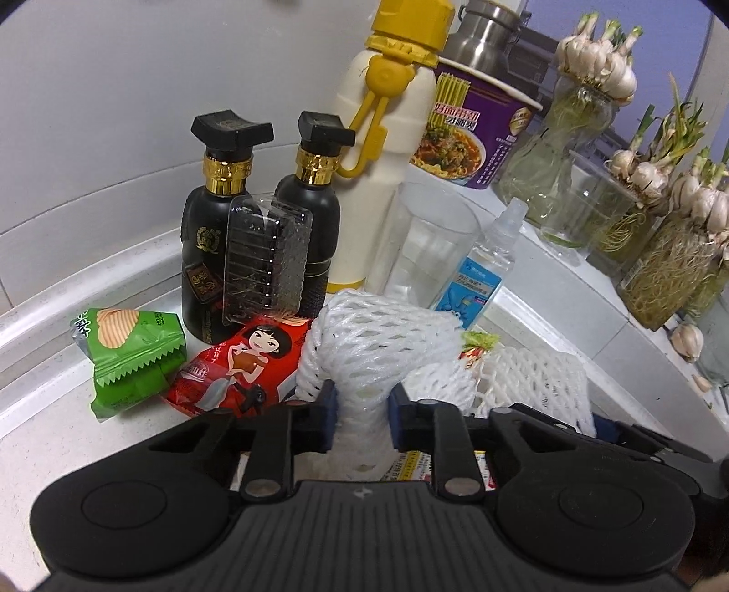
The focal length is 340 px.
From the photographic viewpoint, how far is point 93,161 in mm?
127

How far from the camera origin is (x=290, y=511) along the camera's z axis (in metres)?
0.052

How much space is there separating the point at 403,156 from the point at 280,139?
9.3 cm

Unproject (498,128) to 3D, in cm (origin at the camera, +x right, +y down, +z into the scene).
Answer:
(11.7, -15.0, 24.1)

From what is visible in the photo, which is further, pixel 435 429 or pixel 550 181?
pixel 550 181

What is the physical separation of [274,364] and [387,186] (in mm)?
144

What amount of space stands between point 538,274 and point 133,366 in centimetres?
28.5

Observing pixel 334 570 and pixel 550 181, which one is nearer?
pixel 334 570

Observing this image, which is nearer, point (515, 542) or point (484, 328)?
point (515, 542)

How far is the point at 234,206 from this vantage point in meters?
0.164

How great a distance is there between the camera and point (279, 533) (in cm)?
4.6

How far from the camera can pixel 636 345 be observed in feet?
0.708

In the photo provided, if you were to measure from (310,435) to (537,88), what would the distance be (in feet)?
1.144

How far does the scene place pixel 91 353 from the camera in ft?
0.358

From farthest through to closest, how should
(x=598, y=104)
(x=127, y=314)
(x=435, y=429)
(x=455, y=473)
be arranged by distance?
1. (x=598, y=104)
2. (x=127, y=314)
3. (x=435, y=429)
4. (x=455, y=473)

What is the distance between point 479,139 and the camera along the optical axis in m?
0.250

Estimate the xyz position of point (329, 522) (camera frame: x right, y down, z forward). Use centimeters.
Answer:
(-0.5, 3.8, 4.9)

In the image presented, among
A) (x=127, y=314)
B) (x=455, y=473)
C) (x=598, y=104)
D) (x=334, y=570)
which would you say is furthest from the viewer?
(x=598, y=104)

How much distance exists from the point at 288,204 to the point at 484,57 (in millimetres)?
231

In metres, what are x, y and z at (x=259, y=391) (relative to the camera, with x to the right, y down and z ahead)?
(-0.051, 0.043, 0.159)

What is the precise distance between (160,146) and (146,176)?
2.0 cm

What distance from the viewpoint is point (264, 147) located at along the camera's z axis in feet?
0.721

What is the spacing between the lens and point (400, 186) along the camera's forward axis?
0.235 meters
